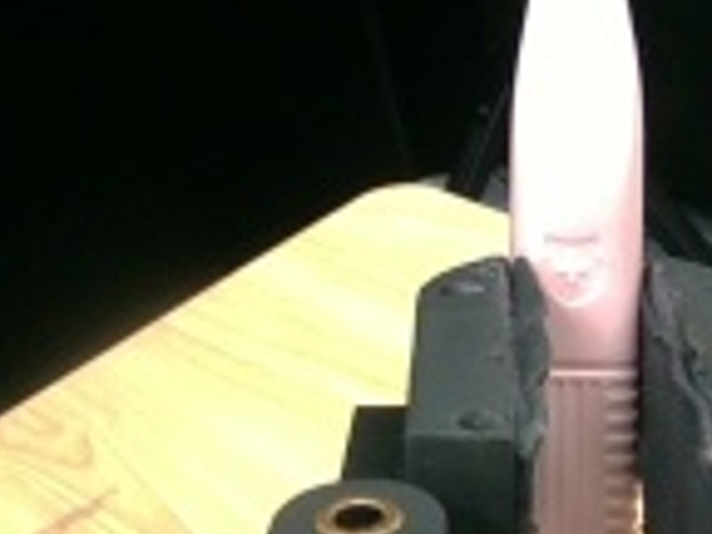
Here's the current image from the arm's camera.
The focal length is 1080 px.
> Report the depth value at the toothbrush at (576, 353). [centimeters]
approximately 9.6 cm
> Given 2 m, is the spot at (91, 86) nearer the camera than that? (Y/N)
Y
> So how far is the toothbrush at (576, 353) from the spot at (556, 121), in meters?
approximately 0.021 m
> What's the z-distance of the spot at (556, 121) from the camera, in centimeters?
approximately 9.5 cm
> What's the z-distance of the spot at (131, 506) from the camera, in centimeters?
approximately 35.9 cm
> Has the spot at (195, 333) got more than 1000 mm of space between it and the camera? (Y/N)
N
